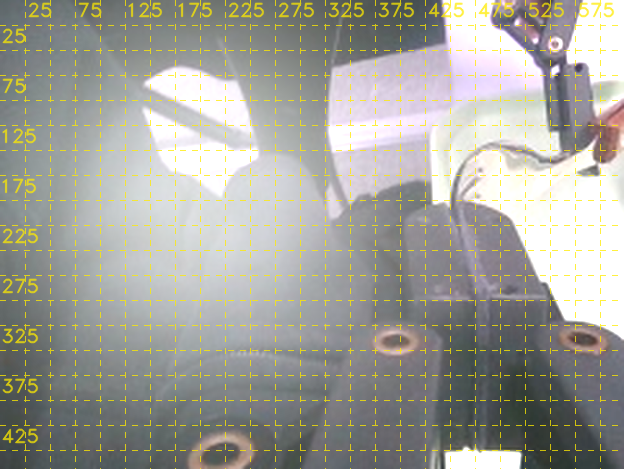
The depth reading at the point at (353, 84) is 73.4 in.
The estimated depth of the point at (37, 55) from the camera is 10.4 in.
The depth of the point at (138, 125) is 13.4 in.
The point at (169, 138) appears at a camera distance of 75.1 in.
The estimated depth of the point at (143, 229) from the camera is 12.7 in.
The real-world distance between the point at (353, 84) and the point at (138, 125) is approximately 63.1 in.
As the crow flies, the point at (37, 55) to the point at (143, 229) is 3.9 in.
